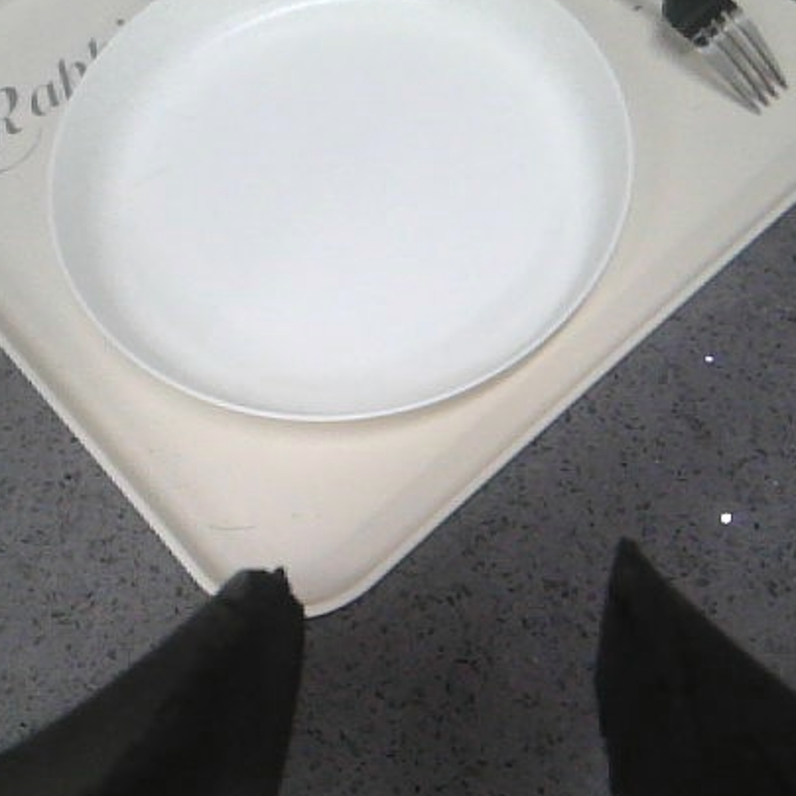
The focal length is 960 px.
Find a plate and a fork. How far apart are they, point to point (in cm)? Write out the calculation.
Plate: at (333, 205), depth ≈ 32.1 cm
Fork: at (735, 54), depth ≈ 32.9 cm
Difference in the image plane ≈ 14.5 cm
Depth difference = 32.9 - 32.1 = 0.8 cm
Total distance = sqrt(difference in the image plane^2 + depth difference^2) = sqrt(14.5^2 + 0.8^2) = 14.5 cm
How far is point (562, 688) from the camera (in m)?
0.261
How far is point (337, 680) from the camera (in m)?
0.264
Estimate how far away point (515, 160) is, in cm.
32.3
